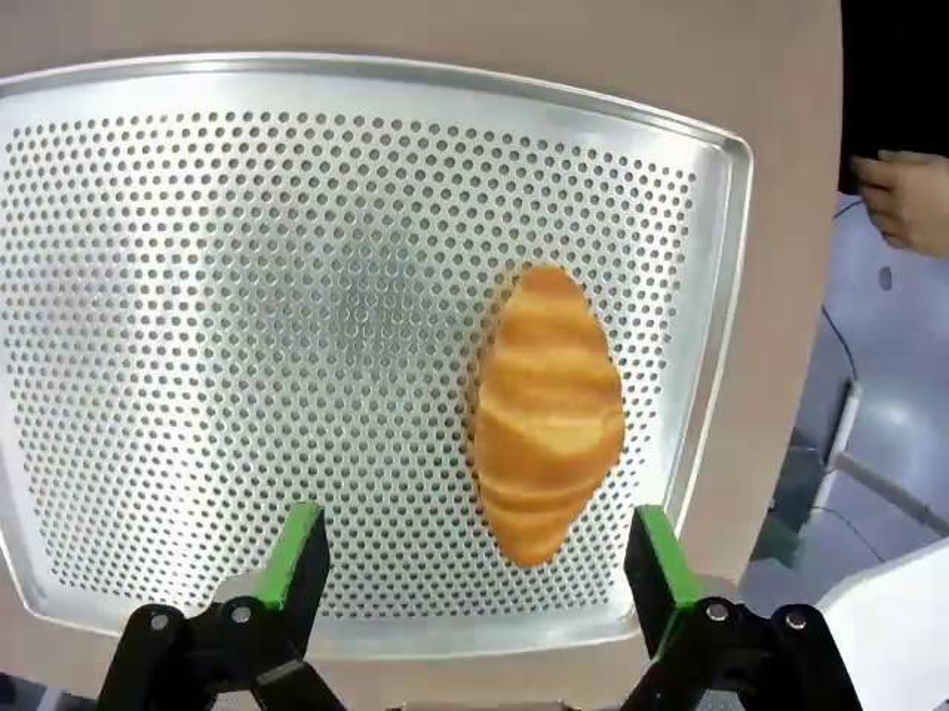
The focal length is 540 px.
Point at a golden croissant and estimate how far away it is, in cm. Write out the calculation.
Position in the image: (549, 414)
Edge pixels: (476, 412), (623, 421)
Apparent size = sqrt((623 - 476)**2 + (421 - 412)**2) = 147 px
Physical size ~ 6.3 cm
Depth = focal length * physical size / apparent size = 540 * 6.3 / 147 = 23.1 cm
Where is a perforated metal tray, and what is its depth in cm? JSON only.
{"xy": [264, 252], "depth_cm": 21.5}
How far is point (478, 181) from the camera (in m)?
0.227
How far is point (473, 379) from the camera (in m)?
0.251
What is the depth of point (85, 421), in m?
0.217
